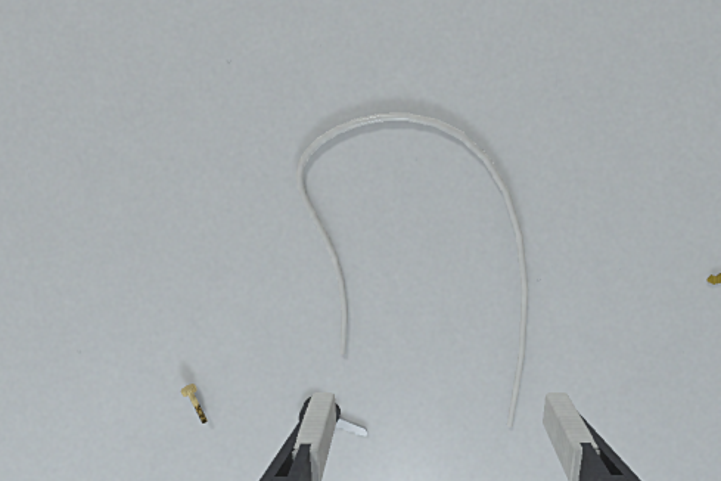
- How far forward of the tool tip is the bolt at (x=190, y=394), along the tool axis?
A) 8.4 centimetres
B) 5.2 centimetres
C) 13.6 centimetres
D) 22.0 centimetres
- C
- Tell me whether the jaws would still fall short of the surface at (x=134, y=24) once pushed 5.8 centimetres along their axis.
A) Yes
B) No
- A
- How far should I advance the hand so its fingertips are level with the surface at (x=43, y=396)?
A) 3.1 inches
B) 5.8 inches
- B
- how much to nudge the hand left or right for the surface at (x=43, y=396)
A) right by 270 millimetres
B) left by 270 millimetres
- B
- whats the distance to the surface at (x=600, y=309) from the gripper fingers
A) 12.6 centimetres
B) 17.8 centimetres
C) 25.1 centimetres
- B
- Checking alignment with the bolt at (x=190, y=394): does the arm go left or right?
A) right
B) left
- B
